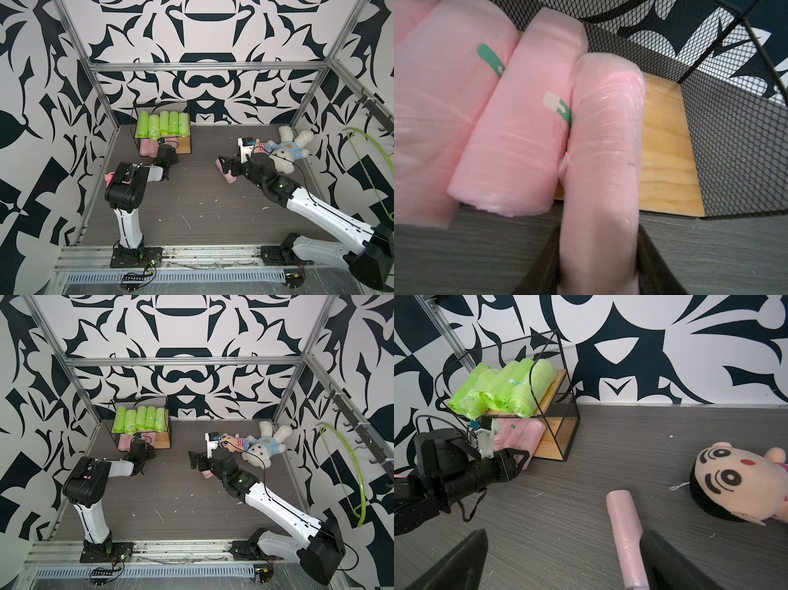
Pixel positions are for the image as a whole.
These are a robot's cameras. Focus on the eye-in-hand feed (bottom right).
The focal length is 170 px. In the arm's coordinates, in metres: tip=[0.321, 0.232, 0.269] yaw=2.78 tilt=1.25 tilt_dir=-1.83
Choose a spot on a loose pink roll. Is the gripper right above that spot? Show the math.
Loose pink roll: at (625, 524)
Going straight down, the gripper lands at: (615, 588)
Gap right in the picture: about 0.036 m
Gap up in the picture: about 0.075 m
Picture right, in the arm's axes = (cos(yaw), sin(yaw)) = (cos(2.78), sin(2.78)) = (-0.935, 0.354)
Picture up, in the arm's axes = (-sin(yaw), cos(yaw)) = (-0.354, -0.935)
Move = gap right * picture right + gap up * picture up = 0.036 * (-0.935, 0.354) + 0.075 * (-0.354, -0.935) = (-0.060, -0.057) m
Goal = tip + move = (0.321, 0.232) + (-0.060, -0.057) = (0.261, 0.175) m
Distance to move = sqrt((-0.060)^2 + (-0.057)^2) = 0.083 m
Lined up (within 0.02 m)? 0.083 >= 0.02, so no
